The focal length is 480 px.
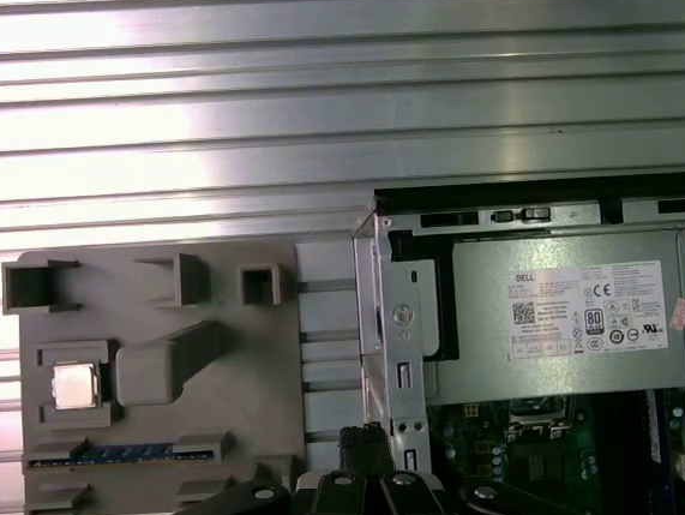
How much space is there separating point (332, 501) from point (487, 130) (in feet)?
1.169

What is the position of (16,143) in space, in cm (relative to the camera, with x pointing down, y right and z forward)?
(-9.3, -26.6, 38.0)

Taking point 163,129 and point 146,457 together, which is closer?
point 146,457

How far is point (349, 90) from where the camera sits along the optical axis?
391mm

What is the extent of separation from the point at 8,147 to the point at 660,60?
0.547 meters

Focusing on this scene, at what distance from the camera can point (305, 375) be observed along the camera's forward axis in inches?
14.95

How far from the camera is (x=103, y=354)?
1.171ft

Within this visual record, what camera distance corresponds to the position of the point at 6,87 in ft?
1.252

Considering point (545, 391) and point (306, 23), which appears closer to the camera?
point (545, 391)

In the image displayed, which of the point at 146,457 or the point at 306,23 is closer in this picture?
the point at 146,457

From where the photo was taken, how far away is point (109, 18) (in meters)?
0.386

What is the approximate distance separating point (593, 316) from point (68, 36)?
0.434 meters

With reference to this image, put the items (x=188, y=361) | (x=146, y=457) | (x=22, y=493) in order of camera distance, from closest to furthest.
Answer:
1. (x=188, y=361)
2. (x=146, y=457)
3. (x=22, y=493)

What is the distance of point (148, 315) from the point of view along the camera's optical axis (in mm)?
371

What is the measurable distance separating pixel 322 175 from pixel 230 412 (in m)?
0.202

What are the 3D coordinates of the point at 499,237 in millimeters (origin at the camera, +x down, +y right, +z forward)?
(-10, 75, 226)

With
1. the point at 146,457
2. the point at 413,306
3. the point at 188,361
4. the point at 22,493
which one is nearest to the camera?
the point at 413,306

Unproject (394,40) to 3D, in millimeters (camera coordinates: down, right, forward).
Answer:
(-181, 43, 394)

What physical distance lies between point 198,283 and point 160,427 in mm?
117

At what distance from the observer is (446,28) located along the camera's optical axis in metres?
0.396

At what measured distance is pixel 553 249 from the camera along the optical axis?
0.747 feet

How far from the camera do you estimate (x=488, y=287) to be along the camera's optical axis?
0.742 ft

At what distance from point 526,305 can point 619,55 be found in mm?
298
